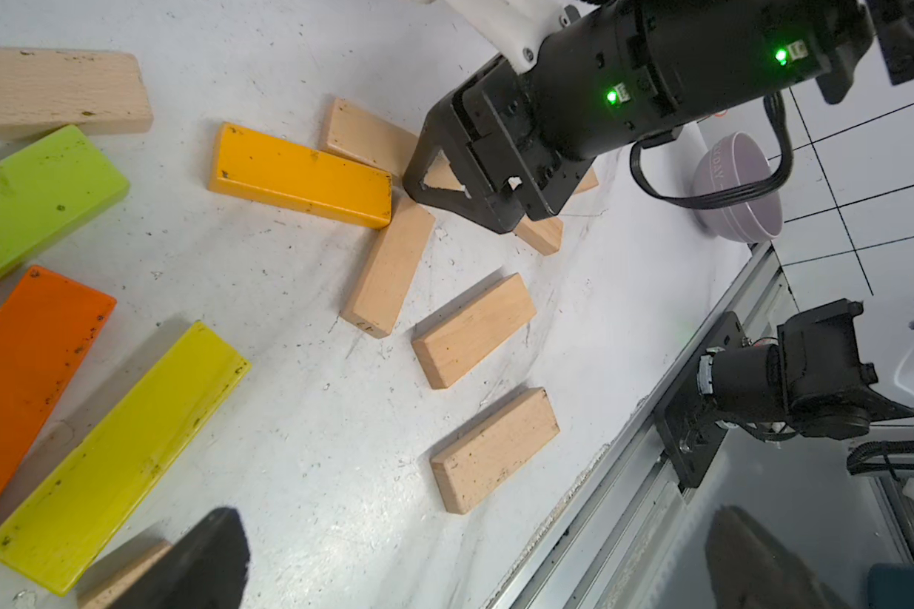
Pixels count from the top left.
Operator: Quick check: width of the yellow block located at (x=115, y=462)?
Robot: 2.9 cm.
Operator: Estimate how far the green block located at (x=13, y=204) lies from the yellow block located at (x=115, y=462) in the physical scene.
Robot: 9.3 cm.
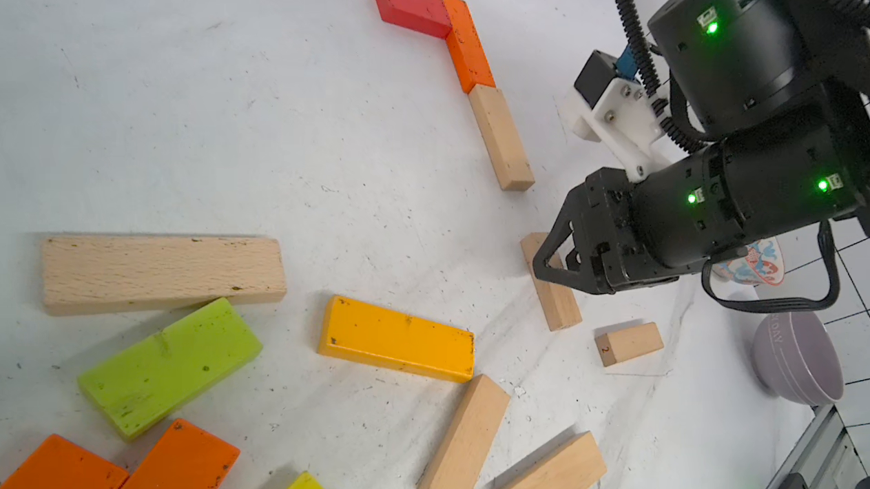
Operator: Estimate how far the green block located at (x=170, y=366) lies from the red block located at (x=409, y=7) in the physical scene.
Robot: 31.2 cm.
